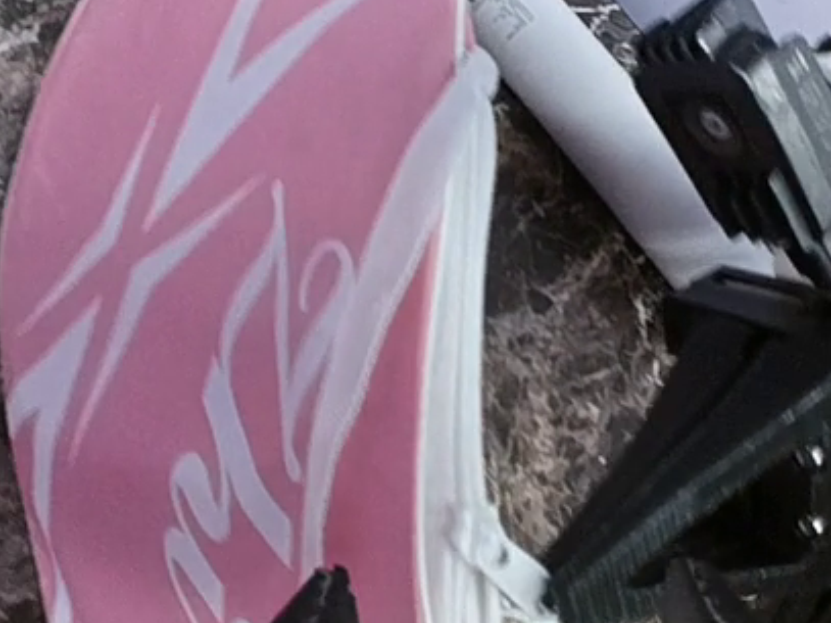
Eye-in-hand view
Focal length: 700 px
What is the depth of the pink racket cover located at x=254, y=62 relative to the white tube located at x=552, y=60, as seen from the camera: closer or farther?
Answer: Closer.
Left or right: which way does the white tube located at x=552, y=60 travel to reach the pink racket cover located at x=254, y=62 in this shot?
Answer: Left.
